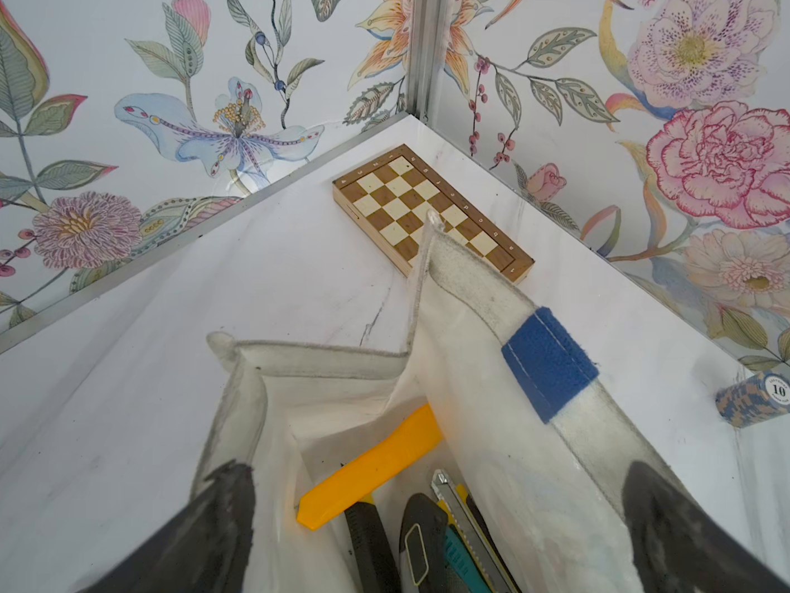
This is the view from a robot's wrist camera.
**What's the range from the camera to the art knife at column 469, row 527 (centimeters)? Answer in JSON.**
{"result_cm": 31.5}

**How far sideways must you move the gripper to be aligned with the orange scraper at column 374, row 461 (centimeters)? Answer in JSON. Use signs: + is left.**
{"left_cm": 5.2}

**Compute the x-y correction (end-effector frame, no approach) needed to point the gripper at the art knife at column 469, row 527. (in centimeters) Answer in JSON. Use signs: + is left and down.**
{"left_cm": -2.4, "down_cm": 23.3}

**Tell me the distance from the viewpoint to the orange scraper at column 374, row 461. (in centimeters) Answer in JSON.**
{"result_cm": 29.2}

